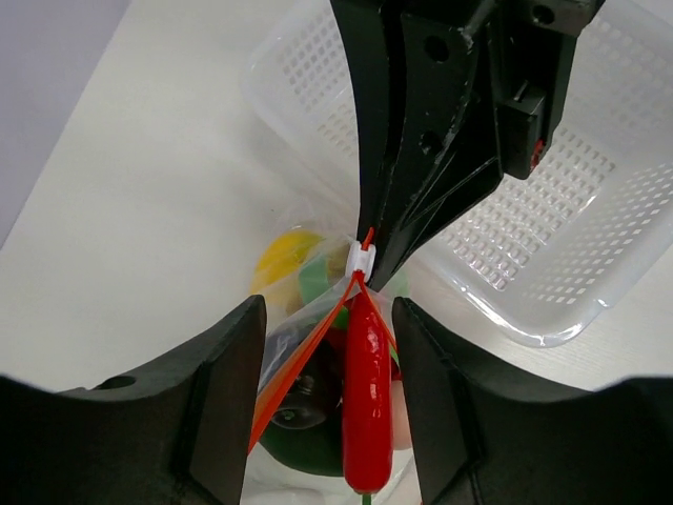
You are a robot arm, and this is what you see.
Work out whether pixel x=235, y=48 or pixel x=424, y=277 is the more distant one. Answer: Pixel x=235, y=48.
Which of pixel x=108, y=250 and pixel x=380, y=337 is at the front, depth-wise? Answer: Pixel x=380, y=337.
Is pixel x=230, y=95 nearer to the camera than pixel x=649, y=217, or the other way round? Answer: Pixel x=649, y=217.
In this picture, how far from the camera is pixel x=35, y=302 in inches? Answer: 17.7 in.
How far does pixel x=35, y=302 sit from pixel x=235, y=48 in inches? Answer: 14.4 in.
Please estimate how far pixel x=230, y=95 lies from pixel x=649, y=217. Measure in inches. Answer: 16.6 in.
